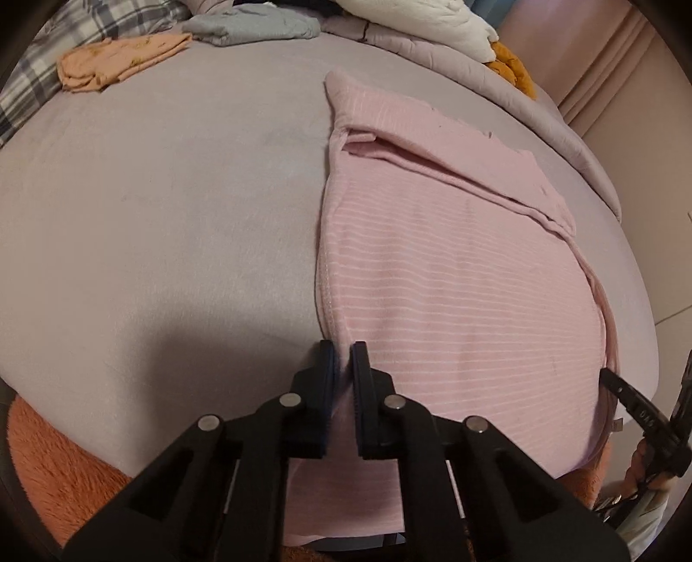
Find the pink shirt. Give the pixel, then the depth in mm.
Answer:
[458, 276], 156 mm

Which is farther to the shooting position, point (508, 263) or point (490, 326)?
point (508, 263)

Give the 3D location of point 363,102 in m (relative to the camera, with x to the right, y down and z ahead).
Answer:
(0.014, -0.157, 0.193)

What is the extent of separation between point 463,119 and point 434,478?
440mm

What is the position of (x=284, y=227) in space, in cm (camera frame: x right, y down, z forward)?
(-3.4, -3.0, 14.1)

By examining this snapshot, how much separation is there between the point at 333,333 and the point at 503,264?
14.5 cm

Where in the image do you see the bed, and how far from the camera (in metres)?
[172,207], 0.125 metres

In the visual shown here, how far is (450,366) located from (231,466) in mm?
111

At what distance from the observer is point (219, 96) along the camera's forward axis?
7.37 inches

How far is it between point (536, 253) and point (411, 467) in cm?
24.3

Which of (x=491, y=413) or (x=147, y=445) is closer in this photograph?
(x=147, y=445)

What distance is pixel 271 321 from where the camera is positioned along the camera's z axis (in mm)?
116

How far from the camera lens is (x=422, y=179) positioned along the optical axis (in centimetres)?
19.5

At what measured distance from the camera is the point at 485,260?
174 mm

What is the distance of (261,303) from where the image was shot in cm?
11.8

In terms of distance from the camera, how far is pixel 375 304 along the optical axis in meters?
0.13

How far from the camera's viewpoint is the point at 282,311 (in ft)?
0.39

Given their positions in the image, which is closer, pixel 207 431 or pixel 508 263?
pixel 207 431

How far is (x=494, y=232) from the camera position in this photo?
195 mm
